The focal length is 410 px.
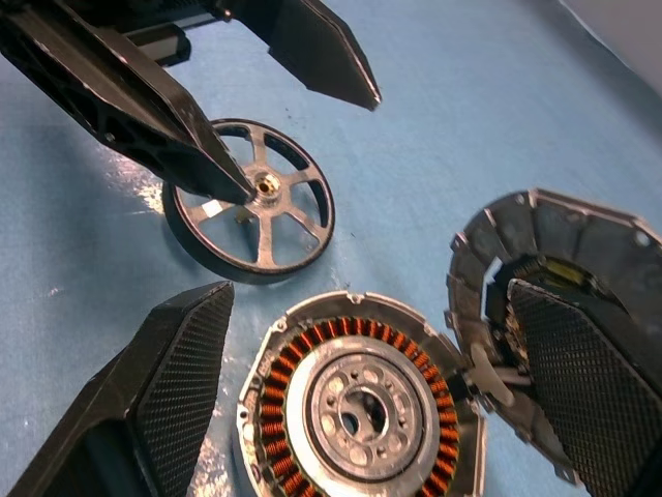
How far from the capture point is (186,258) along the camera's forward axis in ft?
0.658

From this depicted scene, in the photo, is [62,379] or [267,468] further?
[62,379]

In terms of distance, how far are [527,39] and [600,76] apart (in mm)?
102

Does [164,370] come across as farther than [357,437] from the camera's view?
No

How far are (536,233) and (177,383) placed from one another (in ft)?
0.352

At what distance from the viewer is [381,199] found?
0.262 metres

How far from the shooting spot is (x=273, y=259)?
0.213m

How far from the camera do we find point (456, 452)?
15.7cm

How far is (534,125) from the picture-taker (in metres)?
0.382

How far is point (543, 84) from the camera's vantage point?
44.2cm

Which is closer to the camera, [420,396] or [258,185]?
[420,396]

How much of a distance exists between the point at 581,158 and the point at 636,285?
332 millimetres

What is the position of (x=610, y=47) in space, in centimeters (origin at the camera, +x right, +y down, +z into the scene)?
(39.5, -27.9, 56.3)

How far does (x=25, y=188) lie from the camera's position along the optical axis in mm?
198

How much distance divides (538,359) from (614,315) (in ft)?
0.070

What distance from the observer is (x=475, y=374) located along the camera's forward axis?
6.40 inches

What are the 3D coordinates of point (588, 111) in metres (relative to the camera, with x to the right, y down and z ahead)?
(0.285, -0.149, 0.441)
